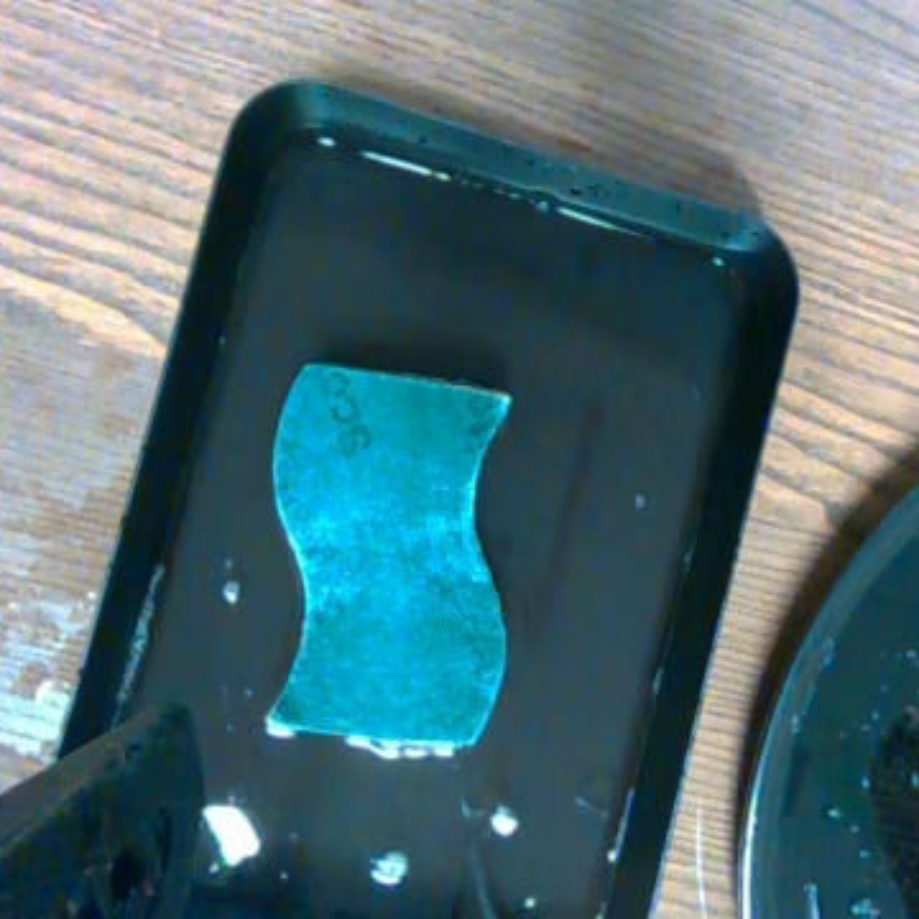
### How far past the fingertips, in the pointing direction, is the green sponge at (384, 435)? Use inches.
Roughly 7.1 in.

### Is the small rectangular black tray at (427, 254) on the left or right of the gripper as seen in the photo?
Left!

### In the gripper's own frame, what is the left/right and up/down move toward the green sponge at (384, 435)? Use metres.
You'd move 0.051 m left and 0.042 m down.

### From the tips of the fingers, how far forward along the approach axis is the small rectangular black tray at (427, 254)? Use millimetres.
Estimated 222 mm.

